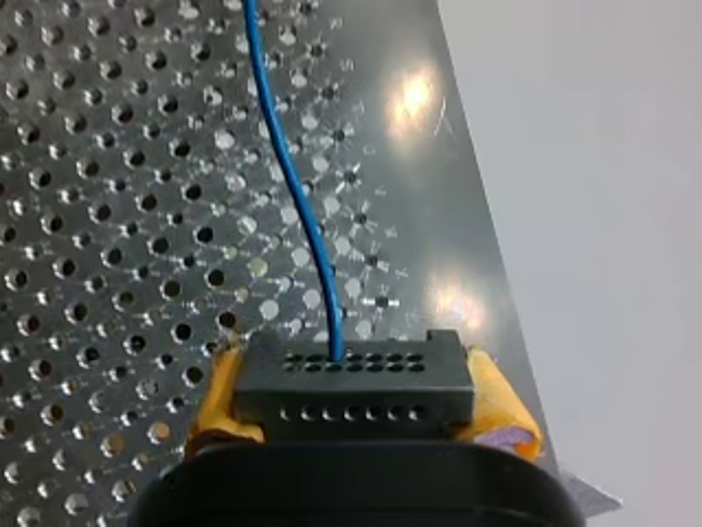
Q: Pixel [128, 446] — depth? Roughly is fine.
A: Approx. 28 cm
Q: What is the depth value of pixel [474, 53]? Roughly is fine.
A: Approx. 32 cm
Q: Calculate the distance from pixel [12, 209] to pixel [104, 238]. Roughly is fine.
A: Approx. 4 cm
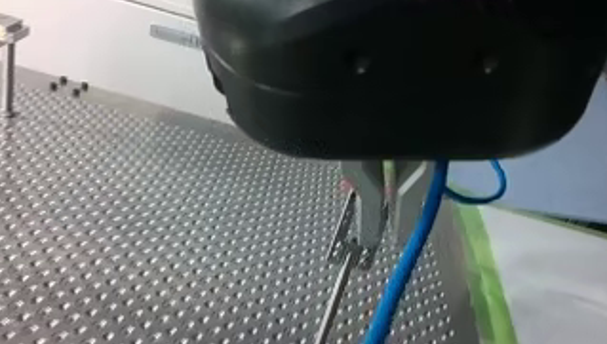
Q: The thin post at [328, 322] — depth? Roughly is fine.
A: Approx. 42 cm
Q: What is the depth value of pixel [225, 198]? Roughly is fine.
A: Approx. 65 cm
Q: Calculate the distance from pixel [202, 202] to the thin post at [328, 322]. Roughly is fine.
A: Approx. 26 cm
